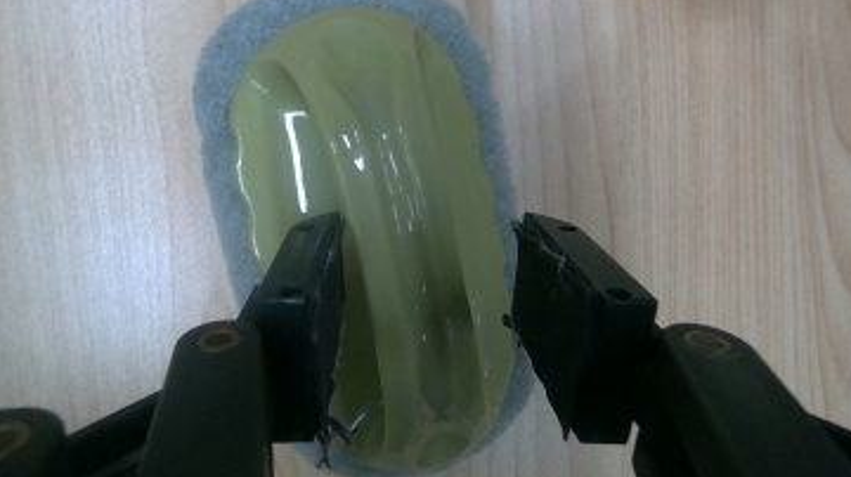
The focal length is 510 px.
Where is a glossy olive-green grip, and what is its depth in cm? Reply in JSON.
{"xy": [353, 123], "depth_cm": 10.7}
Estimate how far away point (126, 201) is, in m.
0.144
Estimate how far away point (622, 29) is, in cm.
16.2
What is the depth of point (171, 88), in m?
0.143
